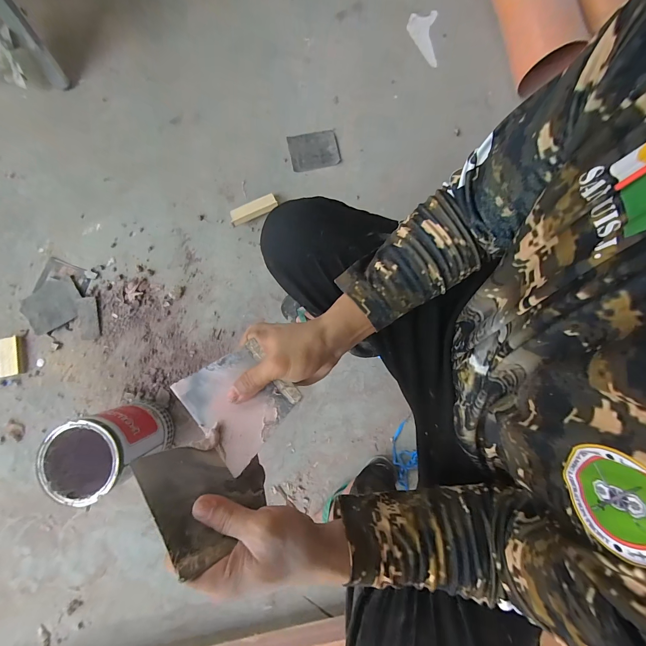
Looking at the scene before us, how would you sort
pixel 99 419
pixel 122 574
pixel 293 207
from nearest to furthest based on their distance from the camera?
1. pixel 293 207
2. pixel 99 419
3. pixel 122 574

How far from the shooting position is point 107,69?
924mm

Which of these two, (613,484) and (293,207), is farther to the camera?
(293,207)

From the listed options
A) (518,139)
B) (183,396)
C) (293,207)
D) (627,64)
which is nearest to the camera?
(627,64)

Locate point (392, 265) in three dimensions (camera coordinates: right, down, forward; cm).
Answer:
(7.9, -6.5, 33.5)

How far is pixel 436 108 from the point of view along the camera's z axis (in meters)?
0.901

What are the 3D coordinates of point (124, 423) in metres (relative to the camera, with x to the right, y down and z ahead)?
(-0.418, 0.211, 0.624)

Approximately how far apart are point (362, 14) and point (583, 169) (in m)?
1.100

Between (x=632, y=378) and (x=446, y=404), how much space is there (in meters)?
0.262

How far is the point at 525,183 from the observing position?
242mm

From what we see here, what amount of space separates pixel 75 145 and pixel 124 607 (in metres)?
1.214

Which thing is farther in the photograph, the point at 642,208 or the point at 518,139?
the point at 518,139

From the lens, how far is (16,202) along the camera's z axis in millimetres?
828

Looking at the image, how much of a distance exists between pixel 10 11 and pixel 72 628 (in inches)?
57.10

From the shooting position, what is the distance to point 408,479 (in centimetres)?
75.6

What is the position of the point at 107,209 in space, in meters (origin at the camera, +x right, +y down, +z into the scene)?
(-0.602, -0.317, 0.829)

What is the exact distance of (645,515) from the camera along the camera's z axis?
0.159 meters

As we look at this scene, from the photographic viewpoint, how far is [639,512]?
161 mm

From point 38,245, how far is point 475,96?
1.316 meters

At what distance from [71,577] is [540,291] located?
44.06 inches

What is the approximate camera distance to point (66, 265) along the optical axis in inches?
31.41

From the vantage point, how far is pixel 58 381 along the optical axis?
30.22 inches

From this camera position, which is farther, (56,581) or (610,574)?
(56,581)
